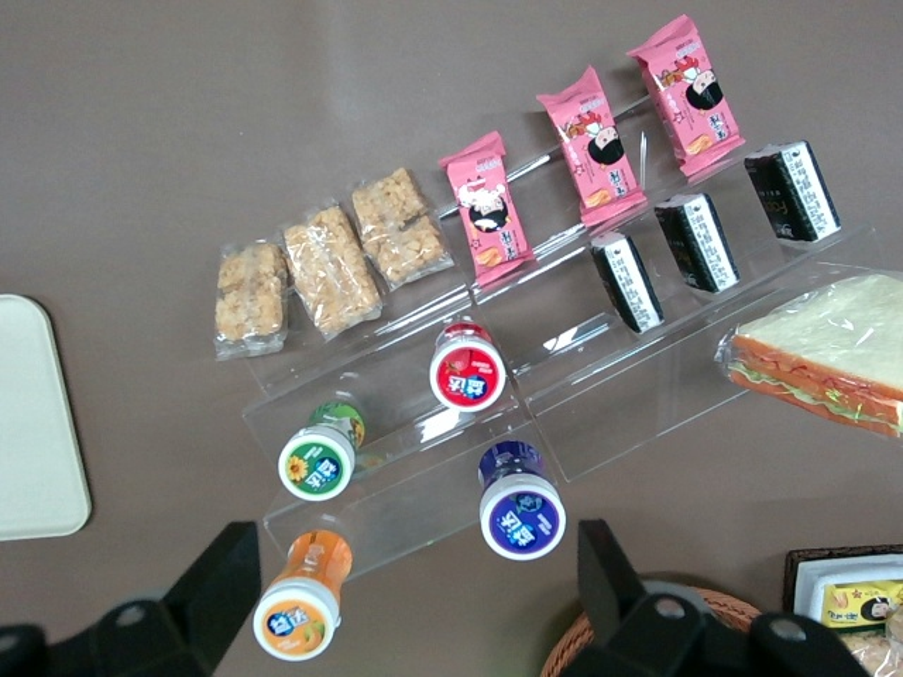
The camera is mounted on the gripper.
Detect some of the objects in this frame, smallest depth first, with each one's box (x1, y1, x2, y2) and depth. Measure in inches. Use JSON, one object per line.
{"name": "wrapped sandwich", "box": [720, 274, 903, 437], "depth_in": 13.4}
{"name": "orange bottle", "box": [254, 530, 353, 661], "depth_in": 14.2}
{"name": "pink snack package", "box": [628, 16, 745, 176], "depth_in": 17.9}
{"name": "pink snack package", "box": [536, 66, 646, 227], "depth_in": 18.2}
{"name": "pink snack package", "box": [439, 131, 535, 285], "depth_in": 18.4}
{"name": "yellow snack package", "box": [821, 581, 903, 629], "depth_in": 23.1}
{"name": "white plastic tray", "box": [0, 295, 90, 540], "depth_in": 23.2}

